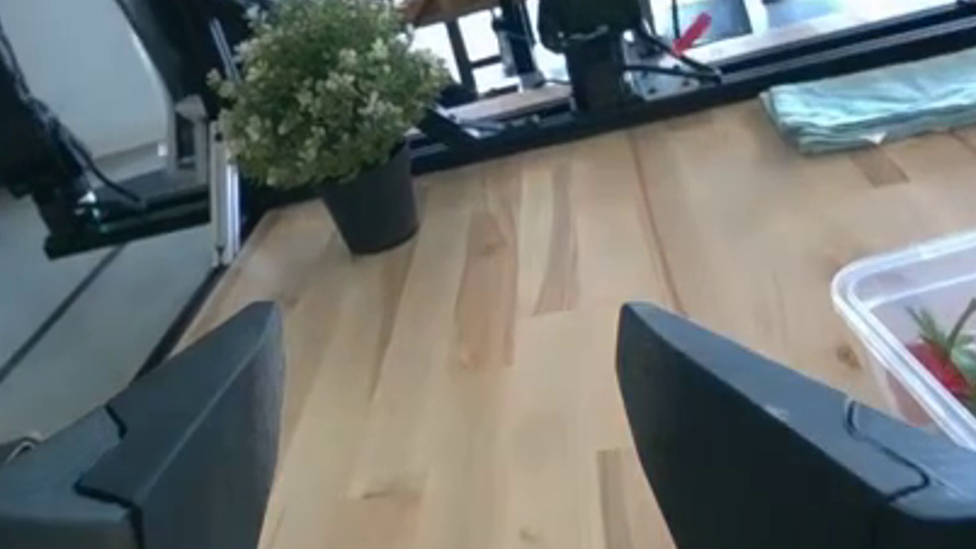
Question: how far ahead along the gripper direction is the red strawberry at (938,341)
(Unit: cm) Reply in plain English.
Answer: 19.1 cm from the fingertips.

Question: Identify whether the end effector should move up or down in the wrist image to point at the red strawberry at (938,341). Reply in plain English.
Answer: Go down to aim at the red strawberry at (938,341).

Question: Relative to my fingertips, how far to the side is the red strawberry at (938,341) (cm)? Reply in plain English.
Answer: About 21.6 cm right, I think.

